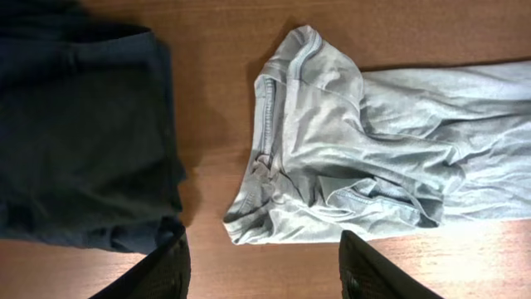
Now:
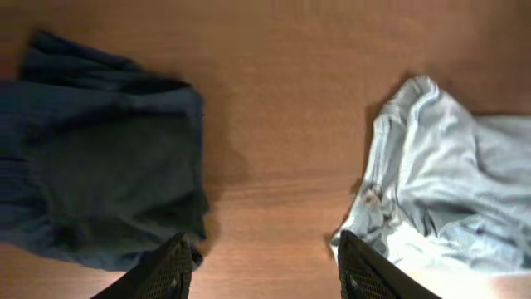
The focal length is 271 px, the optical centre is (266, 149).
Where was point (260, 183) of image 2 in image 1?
[242, 145]
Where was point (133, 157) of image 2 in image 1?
[86, 121]
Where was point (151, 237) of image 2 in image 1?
[119, 211]
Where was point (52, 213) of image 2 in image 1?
[0, 191]
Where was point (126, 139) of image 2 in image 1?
[75, 99]
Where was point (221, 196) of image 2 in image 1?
[199, 161]
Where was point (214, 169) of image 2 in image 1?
[189, 131]
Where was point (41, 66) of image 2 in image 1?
out of view
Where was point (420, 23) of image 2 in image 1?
out of view
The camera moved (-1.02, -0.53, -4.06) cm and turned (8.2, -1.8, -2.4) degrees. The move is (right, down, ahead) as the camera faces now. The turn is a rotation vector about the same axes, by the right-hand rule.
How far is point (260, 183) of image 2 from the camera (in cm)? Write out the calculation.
Match in image 1: (242, 145)
Lens distortion: small
With the camera's turn undone = (242, 145) rotated by (-8.2, 1.8, 2.4) degrees = (250, 183)
Shift in x = 250 - 260 = -10 px
Pixels from centre = 250 - 266 = -16 px
Depth = (focal length * move right - pixels from centre * move ahead) / shift = (271 * (-1.02) - (-16) * (-4.06)) / (-10) = (-276.42 - 64.96) / (-10) = -341.38 / (-10) = 34.1 cm
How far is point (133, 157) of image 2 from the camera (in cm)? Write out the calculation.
Match in image 1: (86, 121)
Lens distortion: small
With the camera's turn undone = (86, 121) rotated by (-8.2, 1.8, 2.4) degrees = (100, 153)
Shift in x = 100 - 133 = -33 px
Pixels from centre = 100 - 266 = -166 px
Depth = (focal length * move right - pixels from centre * move ahead) / shift = (271 * (-1.02) - (-166) * (-4.06)) / (-33) = (-276.42 - 673.96) / (-33) = -950.38 / (-33) = 28.8 cm
